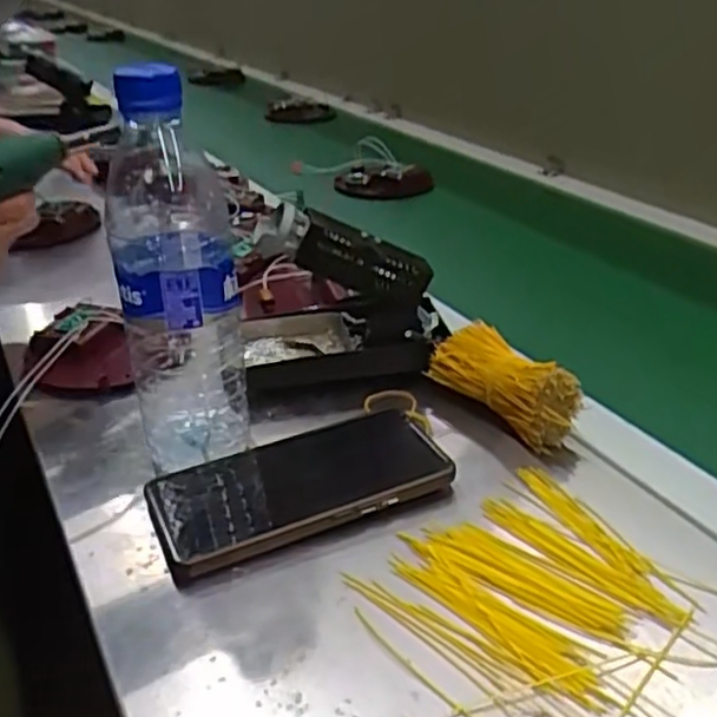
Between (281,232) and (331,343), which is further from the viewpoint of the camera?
(331,343)

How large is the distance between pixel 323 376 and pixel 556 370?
0.524ft

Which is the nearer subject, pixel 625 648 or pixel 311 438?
pixel 625 648

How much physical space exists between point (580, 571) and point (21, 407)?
396mm

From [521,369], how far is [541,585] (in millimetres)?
144

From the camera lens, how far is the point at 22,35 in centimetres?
249.6

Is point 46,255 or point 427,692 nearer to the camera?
point 427,692

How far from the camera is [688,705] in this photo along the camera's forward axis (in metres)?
0.319

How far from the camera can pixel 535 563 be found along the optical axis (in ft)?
1.268

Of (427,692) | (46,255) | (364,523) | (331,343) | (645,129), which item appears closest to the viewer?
(427,692)

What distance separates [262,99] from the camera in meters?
1.401

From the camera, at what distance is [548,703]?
322 mm

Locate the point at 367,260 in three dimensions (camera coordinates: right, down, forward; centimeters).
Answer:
(0.6, -6.7, 53.9)

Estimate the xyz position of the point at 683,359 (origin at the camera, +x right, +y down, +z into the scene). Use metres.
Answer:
(0.282, 0.001, 0.685)

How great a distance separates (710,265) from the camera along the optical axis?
64.4 centimetres

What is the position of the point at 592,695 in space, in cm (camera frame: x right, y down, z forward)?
(9.7, 14.0, 32.5)

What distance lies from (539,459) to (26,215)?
45.7 cm

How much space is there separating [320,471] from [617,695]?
239 mm

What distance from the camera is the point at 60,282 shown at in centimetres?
80.2

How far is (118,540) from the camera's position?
1.366 ft

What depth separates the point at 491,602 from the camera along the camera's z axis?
0.365 m

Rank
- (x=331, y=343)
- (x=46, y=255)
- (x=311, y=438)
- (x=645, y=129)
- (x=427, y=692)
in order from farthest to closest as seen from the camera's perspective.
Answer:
(x=645, y=129) → (x=46, y=255) → (x=331, y=343) → (x=311, y=438) → (x=427, y=692)

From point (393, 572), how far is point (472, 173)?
581 millimetres
